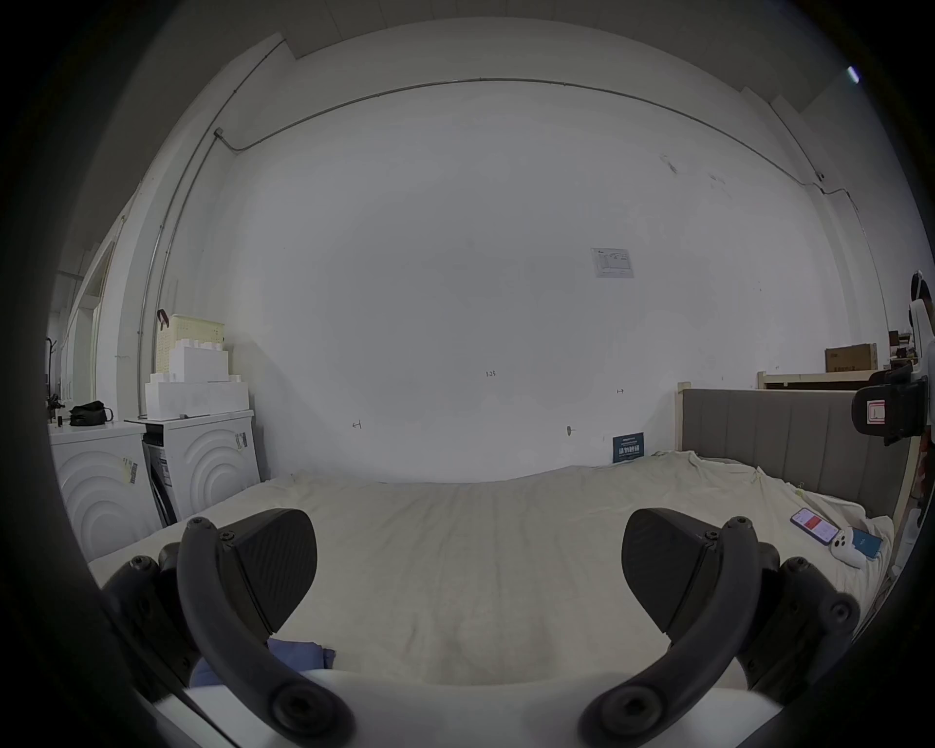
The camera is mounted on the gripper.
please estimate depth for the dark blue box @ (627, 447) ~45.7 in
